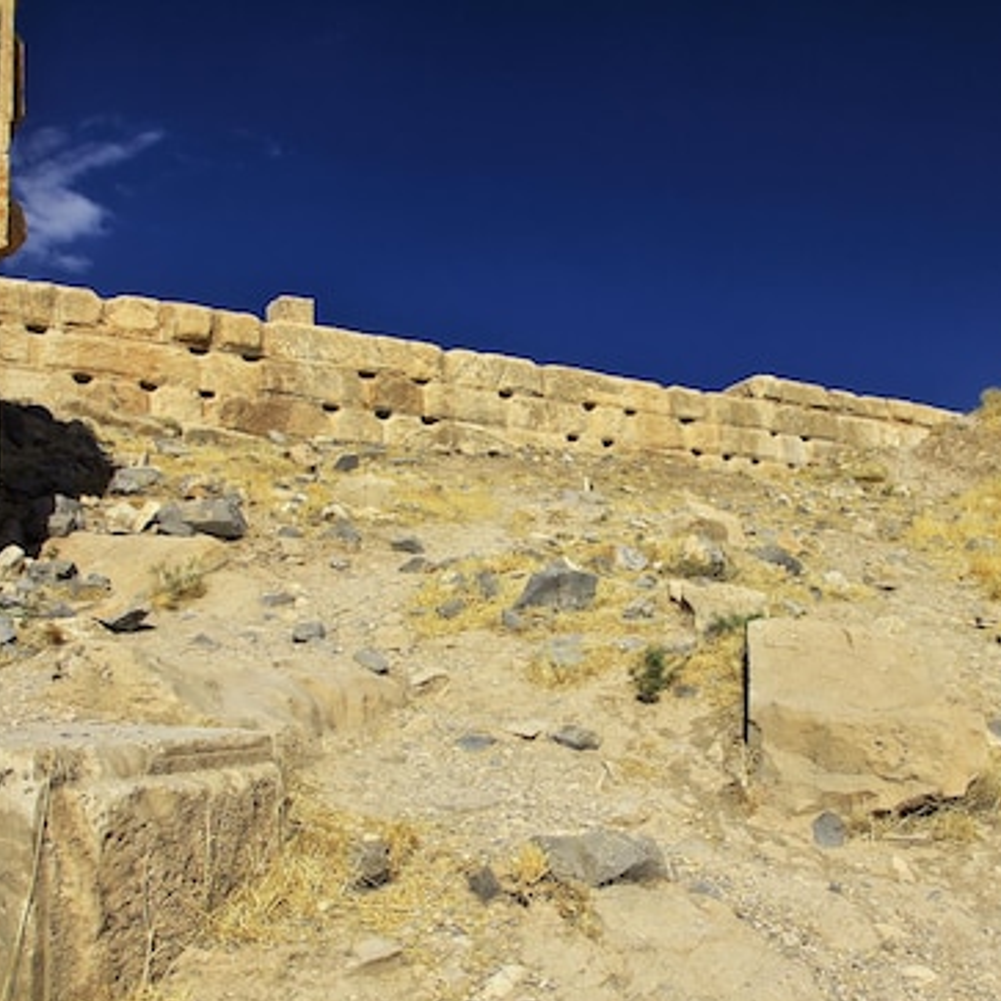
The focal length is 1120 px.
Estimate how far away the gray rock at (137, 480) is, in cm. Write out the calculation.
Endpoints: (109, 482), (161, 479)
Physical span: about 36.2 cm
Span in the image = sqrt((161 - 109)^2 + (482 - 479)^2) = 52 px
Distance from the camera = focal length * physical span / span in the image = 1120 * 36.2 / 52 = 779.7 cm
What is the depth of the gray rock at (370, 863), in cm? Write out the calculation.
Endpoints: (373, 837), (373, 889)
Physical span: about 16.1 cm
Span in the image = 889 - 837 = 52 px
Distance from the camera = focal length * physical span / span in the image = 1120 * 16.1 / 52 = 346.8 cm
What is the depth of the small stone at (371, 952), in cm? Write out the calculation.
Endpoints: (349, 956), (403, 945)
Physical span: about 15.1 cm
Span in the image = sqrt((403 - 349)^2 + (956 - 945)^2) = 55 px
Distance from the camera = focal length * physical span / span in the image = 1120 * 15.1 / 55 = 307.5 cm
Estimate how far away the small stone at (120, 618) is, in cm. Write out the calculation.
Endpoints: (100, 625), (150, 613)
Physical span: about 25.2 cm
Span in the image = sqrt((150 - 100)^2 + (625 - 613)^2) = 51 px
Distance from the camera = focal length * physical span / span in the image = 1120 * 25.2 / 51 = 553.4 cm
